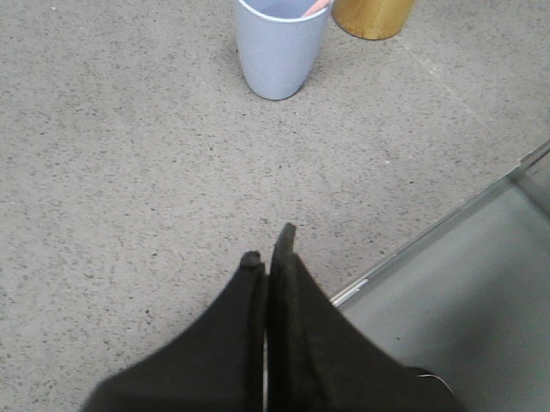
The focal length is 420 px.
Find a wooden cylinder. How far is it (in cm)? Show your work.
Pixel: (367, 19)
Edges: (334, 19), (406, 19)
Size in the image = 406 − 334 = 72 px
True size ≈ 7.2 cm
Distance = focal length × true size / size in the image = 420 × 7.2 / 72 = 42.0 cm
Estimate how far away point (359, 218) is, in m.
0.35
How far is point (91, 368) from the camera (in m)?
0.28
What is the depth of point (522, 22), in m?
0.47
